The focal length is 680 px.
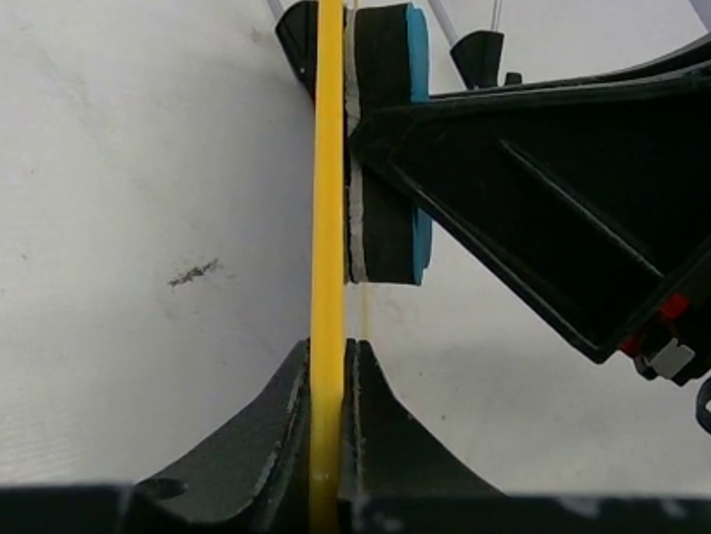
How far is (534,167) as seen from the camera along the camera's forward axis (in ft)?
0.51

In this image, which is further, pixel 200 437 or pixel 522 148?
pixel 200 437

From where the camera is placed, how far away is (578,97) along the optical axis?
0.15 metres

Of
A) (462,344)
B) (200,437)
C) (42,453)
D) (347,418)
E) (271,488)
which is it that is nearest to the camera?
(271,488)

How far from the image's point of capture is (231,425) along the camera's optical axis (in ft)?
0.32

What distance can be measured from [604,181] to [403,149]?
47 mm

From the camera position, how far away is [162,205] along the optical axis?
328 mm

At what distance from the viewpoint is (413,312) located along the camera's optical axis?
0.38 metres

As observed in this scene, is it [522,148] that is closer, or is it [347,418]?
[347,418]

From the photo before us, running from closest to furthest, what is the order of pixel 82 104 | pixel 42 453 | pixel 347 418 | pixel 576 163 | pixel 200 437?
pixel 347 418, pixel 576 163, pixel 42 453, pixel 200 437, pixel 82 104

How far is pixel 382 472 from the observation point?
78 millimetres

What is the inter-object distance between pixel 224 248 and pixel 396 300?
98mm

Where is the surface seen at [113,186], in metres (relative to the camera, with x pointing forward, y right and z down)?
(0.320, -0.113, -0.038)

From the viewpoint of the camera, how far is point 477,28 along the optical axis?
0.55 metres

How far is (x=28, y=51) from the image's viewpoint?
13.01 inches

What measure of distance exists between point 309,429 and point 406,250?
8.5cm

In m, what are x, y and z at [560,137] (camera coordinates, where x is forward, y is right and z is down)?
(0.153, 0.046, -0.029)

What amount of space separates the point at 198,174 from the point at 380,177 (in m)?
0.20

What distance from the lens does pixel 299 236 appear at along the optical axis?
36.0 cm

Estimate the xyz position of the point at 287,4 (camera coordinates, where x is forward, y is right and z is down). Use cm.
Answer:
(44.2, -4.4, -16.9)

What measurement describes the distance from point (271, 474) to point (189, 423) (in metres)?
0.22

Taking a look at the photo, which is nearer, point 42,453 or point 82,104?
point 42,453

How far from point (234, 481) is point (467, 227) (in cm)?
10.4
